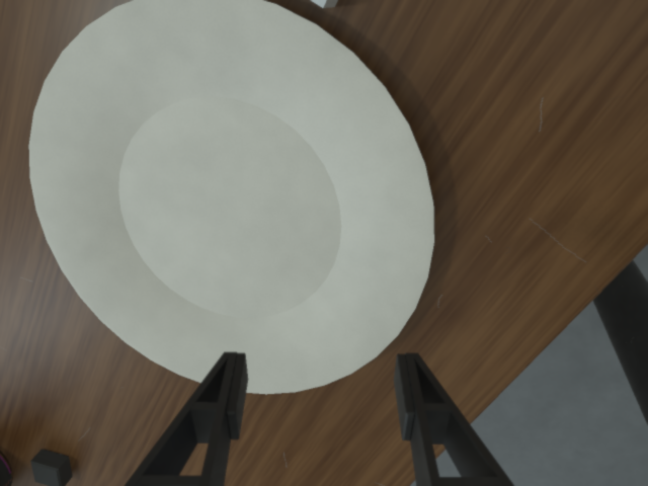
**Question:** How much distance separates the camera from the block at (51,468)?
A. 42.5 centimetres B. 81.7 centimetres C. 11.5 centimetres D. 22.1 centimetres
**Answer:** A

**Question:** In terms of distance to the camera, which is greater: pixel (496,79) or the plate at (232,190)?
A. pixel (496,79) B. the plate at (232,190)
**Answer:** B

**Question:** I want to know how far pixel (463,179) is from the camera.
A. 26.4 centimetres B. 6.8 centimetres C. 52.0 centimetres D. 13.4 centimetres
**Answer:** A

**Question:** What's the camera's distance to pixel (88,132)?
A. 29.1 centimetres B. 8.4 centimetres C. 15.6 centimetres
**Answer:** A

**Question:** If I'm looking through this camera, how far away is pixel (332,344)?
A. 31.1 centimetres B. 6.7 centimetres C. 14.4 centimetres D. 3.1 centimetres
**Answer:** A

**Question:** Out of pixel (455,276) and pixel (79,380), which is closer in?
A. pixel (79,380) B. pixel (455,276)
**Answer:** B

**Question:** What is the depth value of pixel (584,286)?
A. 39.8 centimetres B. 27.3 centimetres C. 58.2 centimetres D. 85.0 centimetres
**Answer:** B

